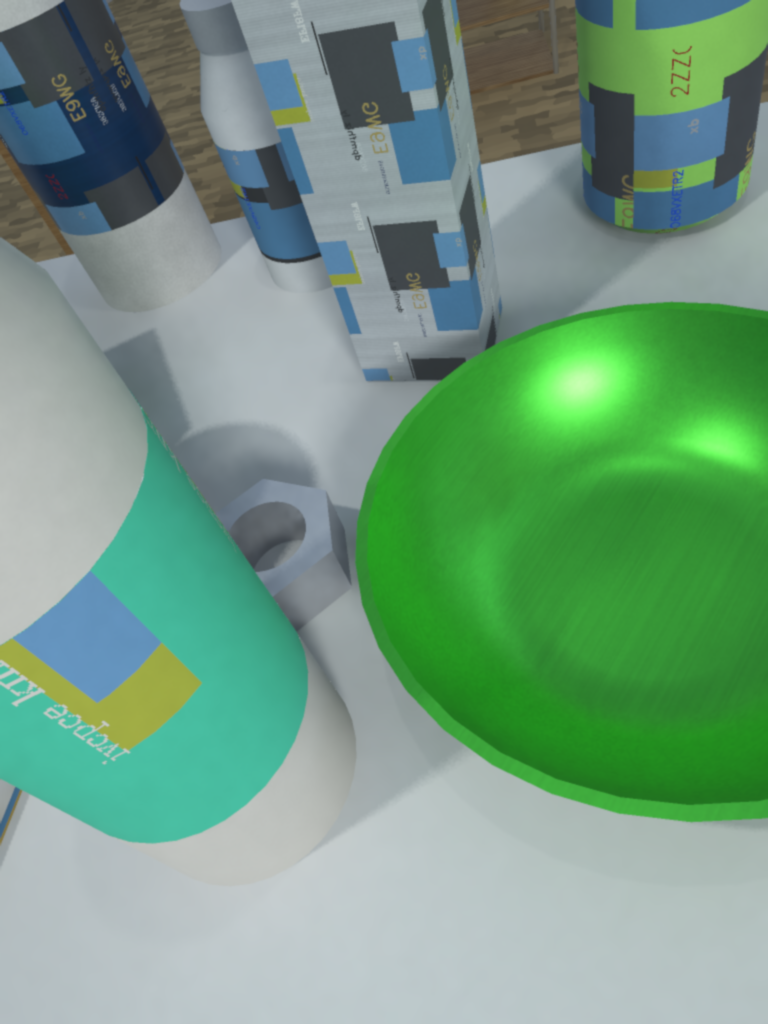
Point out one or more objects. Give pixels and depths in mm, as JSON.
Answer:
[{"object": "nut", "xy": [283, 522], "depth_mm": 240}]

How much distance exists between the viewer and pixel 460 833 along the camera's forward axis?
0.598 ft

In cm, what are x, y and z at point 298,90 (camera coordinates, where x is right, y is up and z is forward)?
(-2.2, 10.9, 20.0)

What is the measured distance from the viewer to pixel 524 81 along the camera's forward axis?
186.3cm

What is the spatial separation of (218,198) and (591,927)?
1966mm

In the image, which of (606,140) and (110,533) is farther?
(606,140)

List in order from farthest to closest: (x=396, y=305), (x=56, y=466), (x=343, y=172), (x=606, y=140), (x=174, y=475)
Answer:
(x=606, y=140) → (x=396, y=305) → (x=343, y=172) → (x=174, y=475) → (x=56, y=466)

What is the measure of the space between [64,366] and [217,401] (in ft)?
0.672

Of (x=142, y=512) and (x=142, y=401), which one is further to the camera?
(x=142, y=401)

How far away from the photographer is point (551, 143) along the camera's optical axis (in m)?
1.673

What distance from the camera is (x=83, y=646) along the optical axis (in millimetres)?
107

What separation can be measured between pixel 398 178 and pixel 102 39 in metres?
0.144

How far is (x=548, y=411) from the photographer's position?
23.0cm

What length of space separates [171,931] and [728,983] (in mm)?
123

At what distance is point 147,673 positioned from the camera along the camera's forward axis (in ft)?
0.388

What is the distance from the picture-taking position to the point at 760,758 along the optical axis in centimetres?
16.1

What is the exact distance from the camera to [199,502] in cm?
13.1

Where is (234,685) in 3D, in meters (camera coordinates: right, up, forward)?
(-0.027, -0.031, 0.138)
